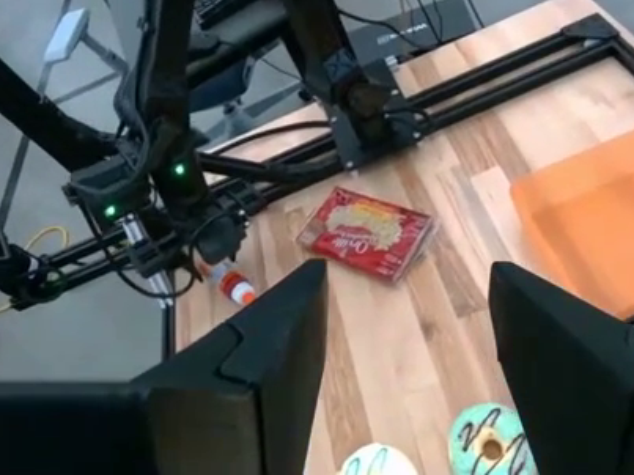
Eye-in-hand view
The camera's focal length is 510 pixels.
Query: the depth at the flat red snack packet seen at [365, 233]? Answer in centimetres.
Result: Seen from the camera, the flat red snack packet seen at [365, 233] lies at a depth of 68.4 cm.
Query: Does a 4 cm opening suffice to grasp the flat red snack packet seen at [365, 233] across its width?
Result: No.
